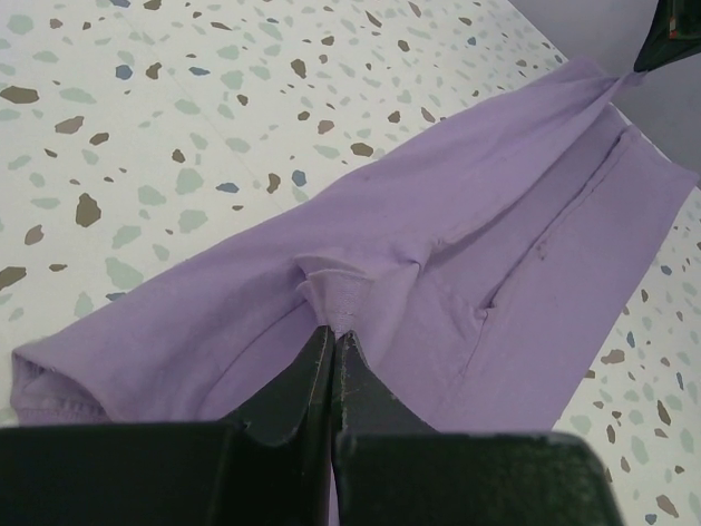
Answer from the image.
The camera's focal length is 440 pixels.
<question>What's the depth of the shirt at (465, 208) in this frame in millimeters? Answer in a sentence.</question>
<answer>The camera sees the shirt at (465, 208) at a depth of 375mm.</answer>
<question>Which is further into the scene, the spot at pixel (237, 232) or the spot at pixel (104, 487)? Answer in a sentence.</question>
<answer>As for the spot at pixel (237, 232) and the spot at pixel (104, 487), the farther away is the spot at pixel (237, 232).</answer>
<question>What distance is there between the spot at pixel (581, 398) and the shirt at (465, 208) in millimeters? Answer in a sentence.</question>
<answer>The 3D distance between the spot at pixel (581, 398) and the shirt at (465, 208) comes to 180mm.</answer>
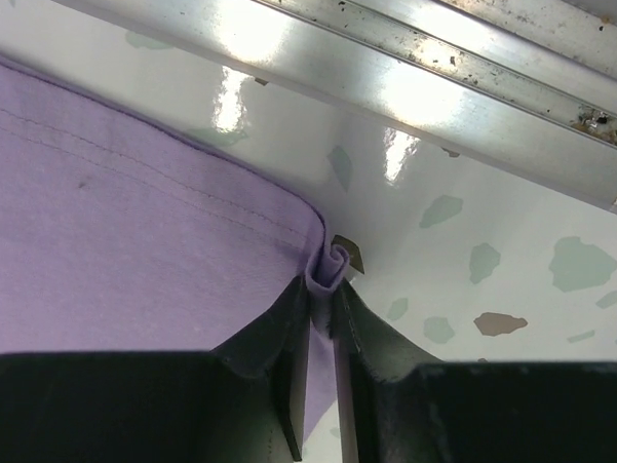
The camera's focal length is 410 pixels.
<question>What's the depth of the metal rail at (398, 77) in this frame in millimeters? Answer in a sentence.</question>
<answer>The camera sees the metal rail at (398, 77) at a depth of 135mm.</answer>
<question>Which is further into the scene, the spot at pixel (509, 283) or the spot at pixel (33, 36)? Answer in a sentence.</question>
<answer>As for the spot at pixel (509, 283) and the spot at pixel (33, 36), the farther away is the spot at pixel (509, 283).</answer>
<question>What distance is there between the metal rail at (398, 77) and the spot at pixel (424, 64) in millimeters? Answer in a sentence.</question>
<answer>The 3D distance between the metal rail at (398, 77) and the spot at pixel (424, 64) comes to 13mm.</answer>
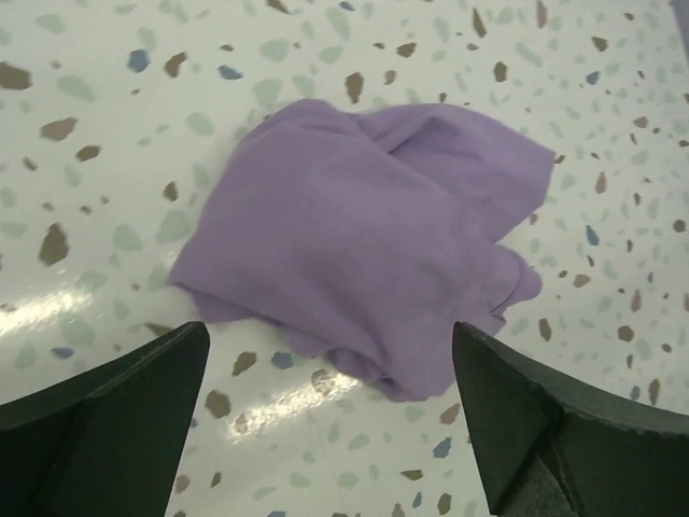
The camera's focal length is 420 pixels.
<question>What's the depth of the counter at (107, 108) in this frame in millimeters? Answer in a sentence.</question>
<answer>The camera sees the counter at (107, 108) at a depth of 261mm.</answer>
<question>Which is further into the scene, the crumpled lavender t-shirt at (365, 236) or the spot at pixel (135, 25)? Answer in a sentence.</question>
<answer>As for the crumpled lavender t-shirt at (365, 236) and the spot at pixel (135, 25), the farther away is the spot at pixel (135, 25).</answer>
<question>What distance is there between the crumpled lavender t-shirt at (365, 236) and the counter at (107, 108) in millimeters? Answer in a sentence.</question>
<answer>The 3D distance between the crumpled lavender t-shirt at (365, 236) and the counter at (107, 108) comes to 184mm.</answer>
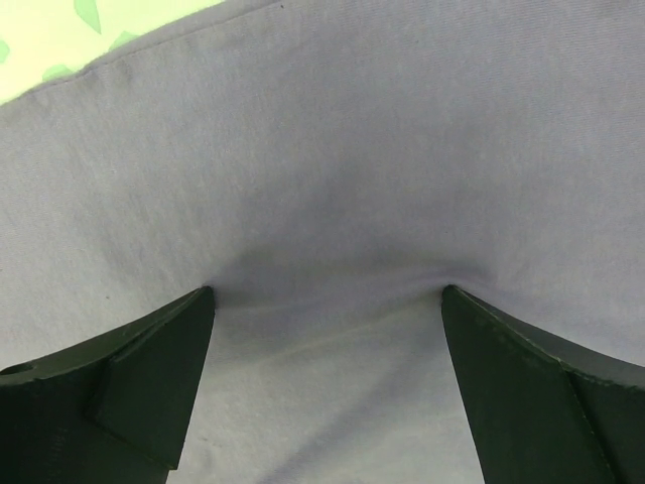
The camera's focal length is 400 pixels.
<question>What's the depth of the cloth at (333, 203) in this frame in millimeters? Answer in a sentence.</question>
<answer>The camera sees the cloth at (333, 203) at a depth of 141mm.</answer>
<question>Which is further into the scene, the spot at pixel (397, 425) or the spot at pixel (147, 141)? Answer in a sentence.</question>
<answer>As for the spot at pixel (397, 425) and the spot at pixel (147, 141), the farther away is the spot at pixel (397, 425).</answer>
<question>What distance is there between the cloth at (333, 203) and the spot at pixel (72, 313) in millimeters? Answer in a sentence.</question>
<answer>The 3D distance between the cloth at (333, 203) and the spot at pixel (72, 313) comes to 113mm.</answer>
